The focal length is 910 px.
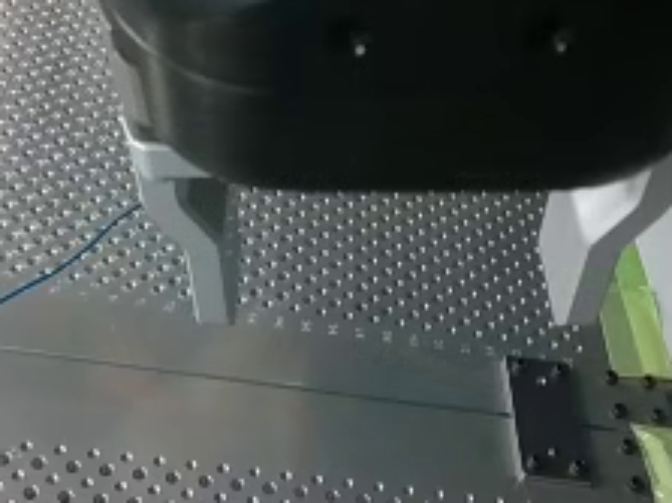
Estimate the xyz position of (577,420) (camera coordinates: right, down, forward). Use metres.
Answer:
(0.171, 0.120, 0.650)

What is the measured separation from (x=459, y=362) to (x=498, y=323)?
5.5cm

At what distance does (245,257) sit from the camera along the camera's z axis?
27.38 inches

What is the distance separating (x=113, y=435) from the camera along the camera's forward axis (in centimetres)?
56.9

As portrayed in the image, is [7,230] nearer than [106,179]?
Yes

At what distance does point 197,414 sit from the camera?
0.59 metres

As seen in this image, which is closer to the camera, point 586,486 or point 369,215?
point 586,486

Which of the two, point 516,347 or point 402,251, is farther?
point 402,251

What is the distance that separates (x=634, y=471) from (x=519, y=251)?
0.21 metres

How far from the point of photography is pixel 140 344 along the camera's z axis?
24.43 inches

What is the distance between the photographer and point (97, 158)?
0.74m

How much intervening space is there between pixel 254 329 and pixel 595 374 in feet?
0.84

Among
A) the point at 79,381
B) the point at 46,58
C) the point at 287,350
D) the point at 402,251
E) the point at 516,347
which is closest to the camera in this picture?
the point at 79,381

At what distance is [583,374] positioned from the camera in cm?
68.3

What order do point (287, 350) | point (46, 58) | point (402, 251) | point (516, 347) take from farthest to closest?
point (46, 58)
point (402, 251)
point (516, 347)
point (287, 350)

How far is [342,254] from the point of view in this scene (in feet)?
2.36

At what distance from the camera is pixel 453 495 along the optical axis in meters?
0.59

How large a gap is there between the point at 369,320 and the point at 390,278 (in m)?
0.05

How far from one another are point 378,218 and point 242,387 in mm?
210

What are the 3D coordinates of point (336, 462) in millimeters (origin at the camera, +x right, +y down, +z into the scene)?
(0, 136, 588)

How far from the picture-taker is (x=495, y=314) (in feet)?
2.32

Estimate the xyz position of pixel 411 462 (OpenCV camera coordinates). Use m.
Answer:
(0.050, 0.139, 0.600)

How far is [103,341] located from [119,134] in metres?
0.22
